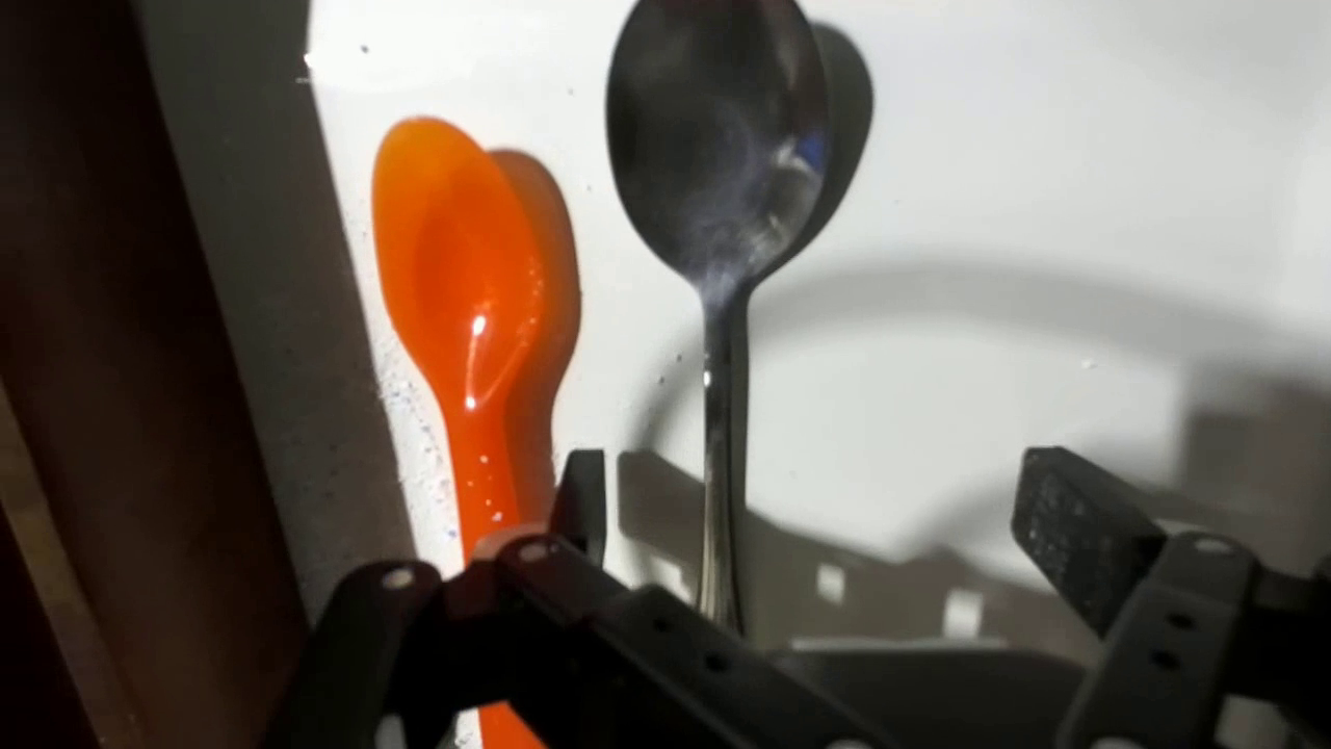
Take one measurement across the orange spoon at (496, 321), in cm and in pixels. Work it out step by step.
True size ≈ 3.2 cm
Edges: (407, 350), (553, 303)
Size in pixels = sqrt((553 - 407)^2 + (350 - 303)^2) = 153 px
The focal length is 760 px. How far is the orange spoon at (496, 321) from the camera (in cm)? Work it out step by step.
Depth = focal length * true size / size in pixels = 760 * 3.2 / 153 = 15.9 cm
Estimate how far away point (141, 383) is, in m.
0.14
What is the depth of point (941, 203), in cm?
14.6
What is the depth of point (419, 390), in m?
0.17
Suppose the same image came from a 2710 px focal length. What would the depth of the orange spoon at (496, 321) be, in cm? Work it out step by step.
Depth = focal length * true size / size in pixels = 2710 * 3.2 / 153 = 56.7 cm
